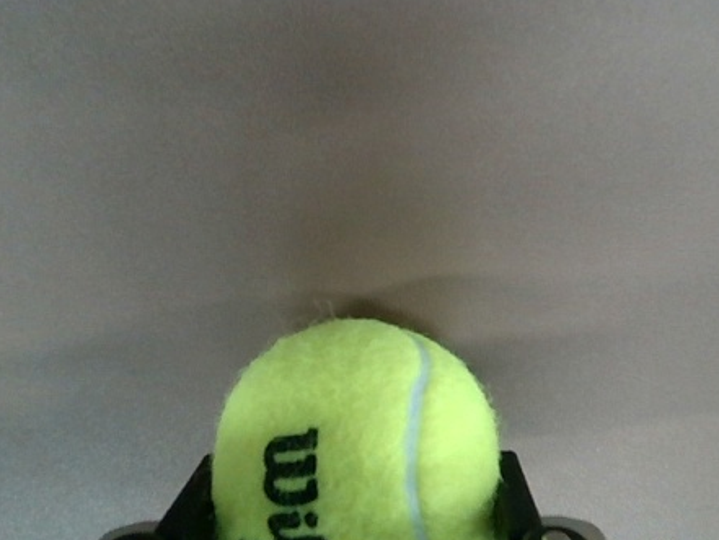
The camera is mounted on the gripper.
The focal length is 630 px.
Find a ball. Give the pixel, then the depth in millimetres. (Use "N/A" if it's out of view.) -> column 359, row 473, 112 mm
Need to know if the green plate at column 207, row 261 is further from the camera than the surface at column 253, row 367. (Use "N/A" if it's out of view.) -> N/A
